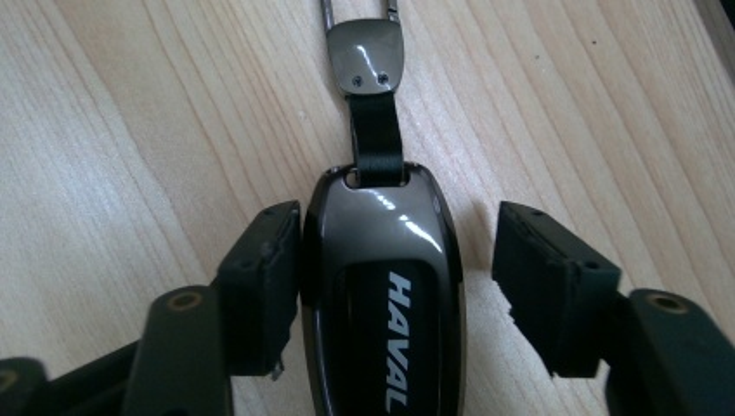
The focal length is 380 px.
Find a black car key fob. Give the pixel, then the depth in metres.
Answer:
(382, 286), 0.079 metres

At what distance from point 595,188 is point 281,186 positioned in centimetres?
9.3

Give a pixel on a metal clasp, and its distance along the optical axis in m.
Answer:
(364, 58), 0.100 m

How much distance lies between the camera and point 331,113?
0.353ft

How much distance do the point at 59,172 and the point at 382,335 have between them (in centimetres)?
9.8

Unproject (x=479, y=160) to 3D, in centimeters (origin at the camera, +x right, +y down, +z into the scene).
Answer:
(3.3, -1.4, 11.0)

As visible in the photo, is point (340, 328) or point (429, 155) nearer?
point (340, 328)

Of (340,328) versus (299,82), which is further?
(299,82)

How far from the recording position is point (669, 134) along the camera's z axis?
0.372ft

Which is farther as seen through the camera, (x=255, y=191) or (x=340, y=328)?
(x=255, y=191)

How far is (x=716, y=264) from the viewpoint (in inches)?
4.50

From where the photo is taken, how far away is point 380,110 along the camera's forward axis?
9.4 centimetres

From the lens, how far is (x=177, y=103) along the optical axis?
105 millimetres

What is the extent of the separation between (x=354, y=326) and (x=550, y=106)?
0.09 metres

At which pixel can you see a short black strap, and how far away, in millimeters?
[377,141], 83 millimeters

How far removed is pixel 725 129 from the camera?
114 mm

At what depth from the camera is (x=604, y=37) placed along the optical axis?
11.2cm

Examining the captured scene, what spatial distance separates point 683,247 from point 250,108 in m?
0.14

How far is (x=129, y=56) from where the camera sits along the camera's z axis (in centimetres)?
10.4

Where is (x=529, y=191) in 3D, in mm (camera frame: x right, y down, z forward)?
(48, -5, 111)
